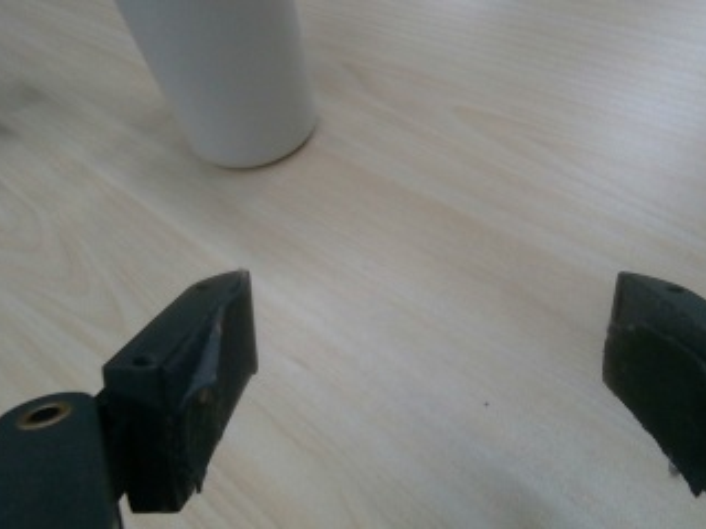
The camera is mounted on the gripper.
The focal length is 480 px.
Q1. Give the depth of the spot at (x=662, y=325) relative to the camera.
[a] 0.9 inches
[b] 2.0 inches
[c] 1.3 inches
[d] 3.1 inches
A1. [d]

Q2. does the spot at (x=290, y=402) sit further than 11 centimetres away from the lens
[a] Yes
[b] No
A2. [a]

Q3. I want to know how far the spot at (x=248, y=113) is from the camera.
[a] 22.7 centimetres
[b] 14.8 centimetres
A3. [a]

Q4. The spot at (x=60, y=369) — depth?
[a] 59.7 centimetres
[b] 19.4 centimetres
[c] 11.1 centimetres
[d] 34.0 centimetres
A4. [b]

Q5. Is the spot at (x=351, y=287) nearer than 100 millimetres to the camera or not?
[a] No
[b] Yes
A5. [a]

